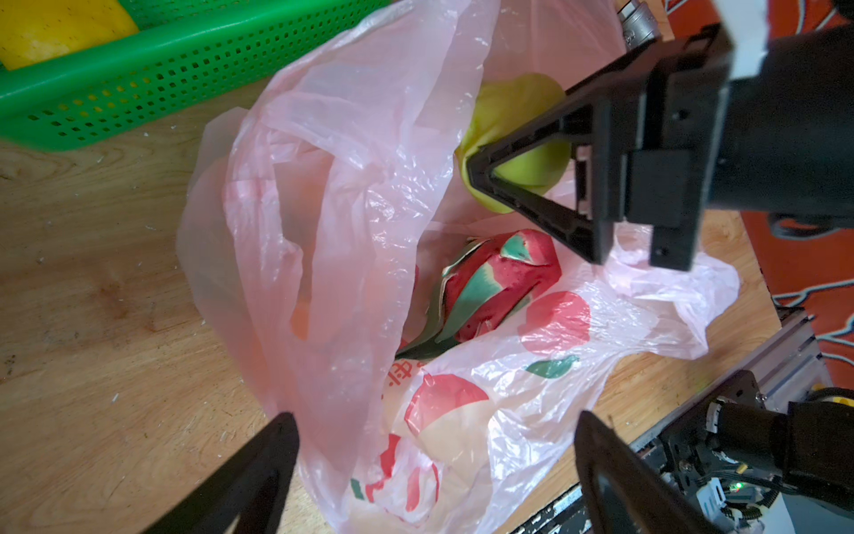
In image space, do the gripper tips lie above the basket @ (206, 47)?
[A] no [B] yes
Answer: A
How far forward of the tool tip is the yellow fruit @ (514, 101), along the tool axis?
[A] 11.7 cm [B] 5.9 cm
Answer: A
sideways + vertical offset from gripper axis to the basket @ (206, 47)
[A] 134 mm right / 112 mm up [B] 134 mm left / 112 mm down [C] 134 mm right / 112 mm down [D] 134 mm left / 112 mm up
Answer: D
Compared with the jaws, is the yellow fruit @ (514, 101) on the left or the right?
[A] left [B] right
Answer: B
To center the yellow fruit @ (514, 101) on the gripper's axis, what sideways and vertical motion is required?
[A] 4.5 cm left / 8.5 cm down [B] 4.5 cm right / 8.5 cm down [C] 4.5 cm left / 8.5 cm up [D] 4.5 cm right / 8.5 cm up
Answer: D
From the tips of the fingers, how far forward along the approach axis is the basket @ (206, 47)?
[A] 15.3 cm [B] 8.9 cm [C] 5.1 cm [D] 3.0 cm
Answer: A
